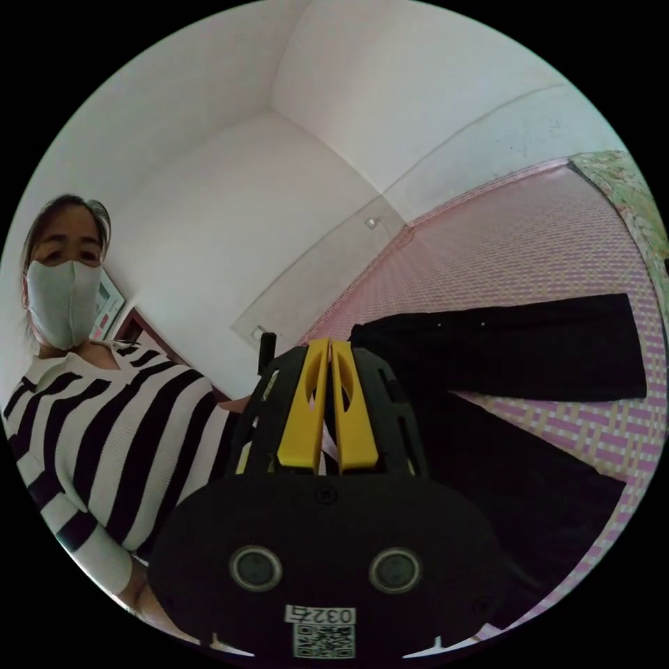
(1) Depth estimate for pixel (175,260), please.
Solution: 41.5in
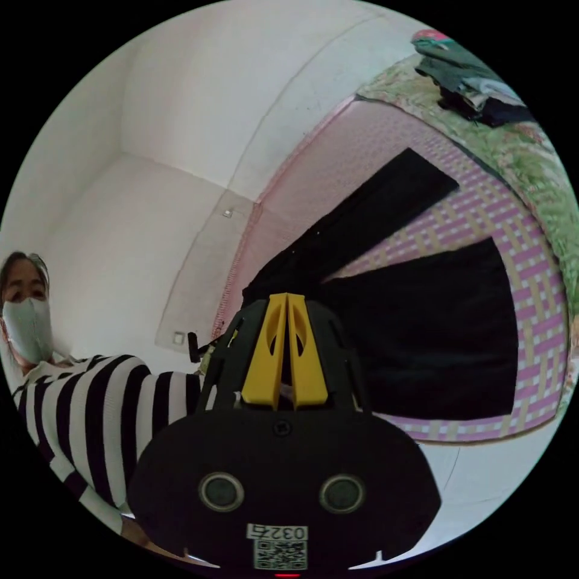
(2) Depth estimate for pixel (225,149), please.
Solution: 43.9in
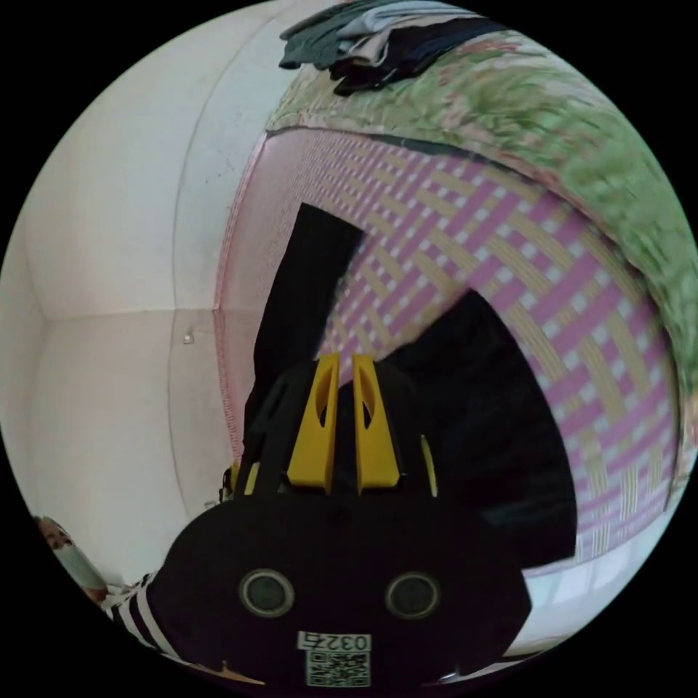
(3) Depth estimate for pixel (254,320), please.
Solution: 24.1in
